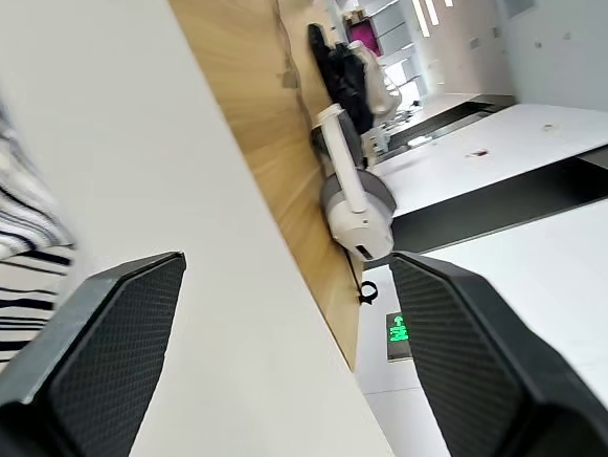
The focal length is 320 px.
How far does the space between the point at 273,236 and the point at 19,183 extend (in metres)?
0.223

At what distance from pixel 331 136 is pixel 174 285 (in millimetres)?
460

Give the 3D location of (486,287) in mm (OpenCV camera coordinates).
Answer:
(39, 13, 70)

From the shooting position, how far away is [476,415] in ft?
0.203

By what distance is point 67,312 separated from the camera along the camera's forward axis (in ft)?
0.199

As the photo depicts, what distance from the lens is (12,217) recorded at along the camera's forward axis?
0.399 feet

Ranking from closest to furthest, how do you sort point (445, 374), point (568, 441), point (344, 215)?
1. point (568, 441)
2. point (445, 374)
3. point (344, 215)

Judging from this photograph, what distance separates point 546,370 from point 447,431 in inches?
1.21

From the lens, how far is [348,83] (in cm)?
105.8

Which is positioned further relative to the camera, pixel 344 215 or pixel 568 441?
pixel 344 215

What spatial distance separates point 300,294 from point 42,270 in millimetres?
255

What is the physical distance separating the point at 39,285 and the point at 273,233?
233mm

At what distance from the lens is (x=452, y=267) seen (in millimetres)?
78

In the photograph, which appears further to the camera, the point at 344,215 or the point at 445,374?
the point at 344,215

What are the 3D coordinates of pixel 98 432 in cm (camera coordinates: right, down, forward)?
(-4.0, 4.0, 5.9)

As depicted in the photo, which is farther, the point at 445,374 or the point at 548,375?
the point at 445,374

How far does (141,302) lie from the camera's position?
0.075m

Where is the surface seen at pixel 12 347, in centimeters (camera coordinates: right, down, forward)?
(-9.7, 3.9, 9.9)

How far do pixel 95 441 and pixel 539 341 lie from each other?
85 millimetres

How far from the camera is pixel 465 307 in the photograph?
6.5cm

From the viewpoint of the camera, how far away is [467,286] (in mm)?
69

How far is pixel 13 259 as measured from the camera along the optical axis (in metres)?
0.106

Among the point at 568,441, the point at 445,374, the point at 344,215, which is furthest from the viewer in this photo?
the point at 344,215
